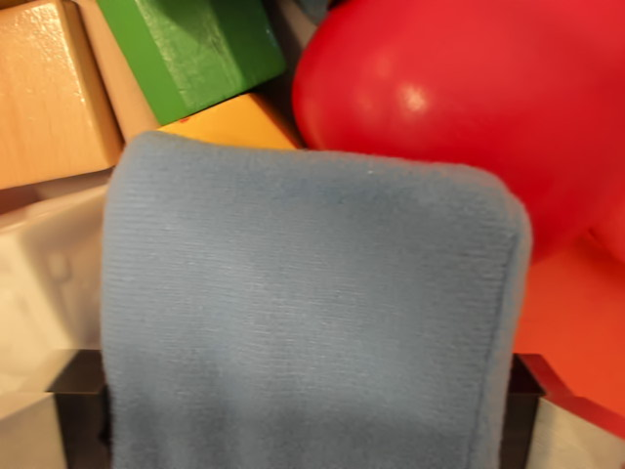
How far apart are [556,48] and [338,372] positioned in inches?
2.74

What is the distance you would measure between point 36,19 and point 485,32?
11.1 centimetres

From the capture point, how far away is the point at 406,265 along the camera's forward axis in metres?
0.080

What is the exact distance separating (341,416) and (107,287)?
4.6 cm

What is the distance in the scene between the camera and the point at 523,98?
0.091m

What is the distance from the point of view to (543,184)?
0.098m

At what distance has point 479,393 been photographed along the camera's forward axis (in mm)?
82

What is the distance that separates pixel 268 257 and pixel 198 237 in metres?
0.012

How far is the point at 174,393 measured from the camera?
0.088m

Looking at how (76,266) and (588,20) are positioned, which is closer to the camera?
(588,20)

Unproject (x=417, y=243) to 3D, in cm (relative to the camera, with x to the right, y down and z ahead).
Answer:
(1.6, 0.1, 8.0)

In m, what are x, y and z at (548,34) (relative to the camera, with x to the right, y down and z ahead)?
(0.041, -0.036, 0.090)

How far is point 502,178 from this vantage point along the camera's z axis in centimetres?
9.7

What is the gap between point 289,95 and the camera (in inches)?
5.54

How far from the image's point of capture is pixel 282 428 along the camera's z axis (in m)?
0.087

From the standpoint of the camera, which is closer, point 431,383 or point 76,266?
point 431,383

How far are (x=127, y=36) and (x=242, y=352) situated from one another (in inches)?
3.31

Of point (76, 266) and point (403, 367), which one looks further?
point (76, 266)

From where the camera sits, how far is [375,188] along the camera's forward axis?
0.079 metres

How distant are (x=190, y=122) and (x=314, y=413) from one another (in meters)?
0.075

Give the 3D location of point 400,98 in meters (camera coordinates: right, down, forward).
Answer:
(0.016, -0.026, 0.094)
